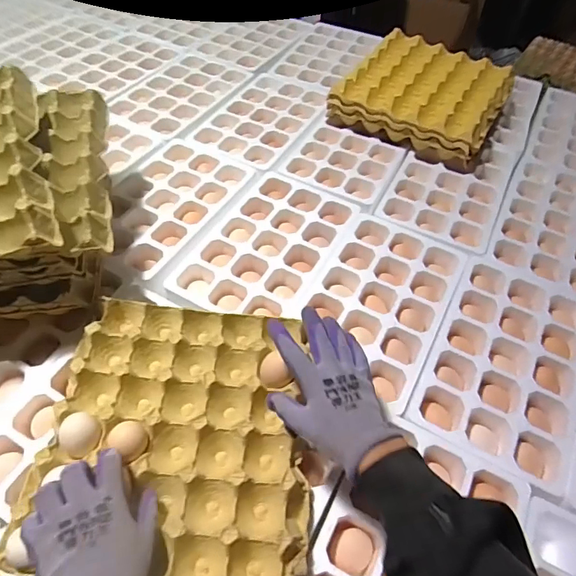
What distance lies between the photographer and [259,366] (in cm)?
52.1

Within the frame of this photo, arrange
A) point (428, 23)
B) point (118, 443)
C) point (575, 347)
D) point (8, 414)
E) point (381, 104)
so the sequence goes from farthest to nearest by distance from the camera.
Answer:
1. point (428, 23)
2. point (381, 104)
3. point (575, 347)
4. point (8, 414)
5. point (118, 443)

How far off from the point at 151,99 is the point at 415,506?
0.924 meters

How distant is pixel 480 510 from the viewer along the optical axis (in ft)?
1.064

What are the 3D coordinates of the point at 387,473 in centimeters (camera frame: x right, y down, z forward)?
(8.0, 14.8, 35.1)

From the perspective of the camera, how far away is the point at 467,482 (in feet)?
1.590

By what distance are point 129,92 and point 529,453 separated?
0.985 metres

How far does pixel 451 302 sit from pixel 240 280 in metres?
0.310

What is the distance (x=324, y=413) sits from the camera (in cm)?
39.4

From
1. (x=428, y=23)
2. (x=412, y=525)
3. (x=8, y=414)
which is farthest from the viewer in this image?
(x=428, y=23)

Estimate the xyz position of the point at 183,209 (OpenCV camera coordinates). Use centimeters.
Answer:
(-17.7, -13.2, 73.9)

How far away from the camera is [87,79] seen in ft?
3.201

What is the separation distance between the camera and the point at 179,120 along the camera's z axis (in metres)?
0.906

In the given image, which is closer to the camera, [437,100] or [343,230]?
[343,230]

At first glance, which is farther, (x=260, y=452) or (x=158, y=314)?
(x=158, y=314)

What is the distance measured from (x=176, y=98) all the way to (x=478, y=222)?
2.208 feet

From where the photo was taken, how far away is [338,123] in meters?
0.916

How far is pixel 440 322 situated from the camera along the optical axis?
613 millimetres

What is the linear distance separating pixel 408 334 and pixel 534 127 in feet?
2.290

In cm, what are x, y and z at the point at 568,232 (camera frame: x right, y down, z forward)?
(49.1, -9.7, 76.8)

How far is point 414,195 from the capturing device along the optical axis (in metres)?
0.811

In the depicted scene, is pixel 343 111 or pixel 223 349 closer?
pixel 223 349

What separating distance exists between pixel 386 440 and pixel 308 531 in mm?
144
